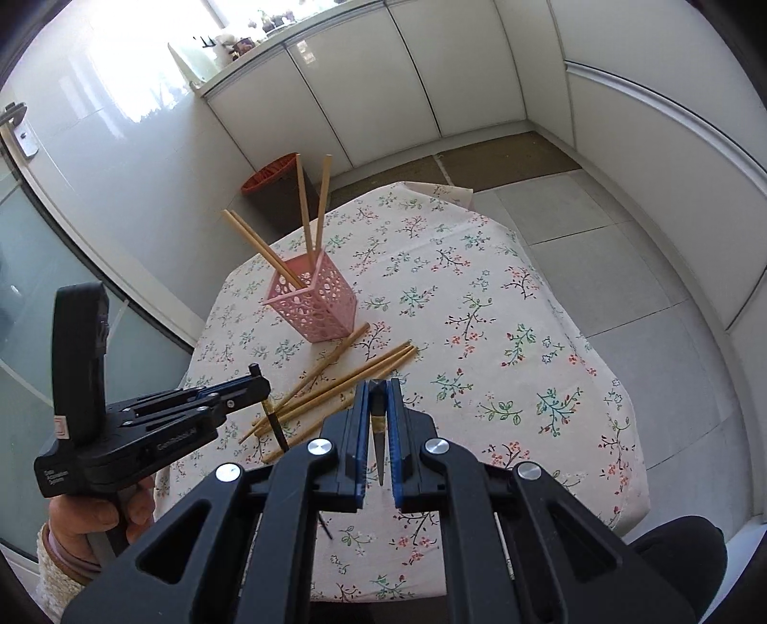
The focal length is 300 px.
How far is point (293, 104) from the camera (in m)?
0.90
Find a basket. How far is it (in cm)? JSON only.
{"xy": [320, 310], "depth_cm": 34.5}
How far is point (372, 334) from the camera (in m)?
0.37
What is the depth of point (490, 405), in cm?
26.3
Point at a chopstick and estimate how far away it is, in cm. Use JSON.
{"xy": [320, 220], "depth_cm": 32.7}
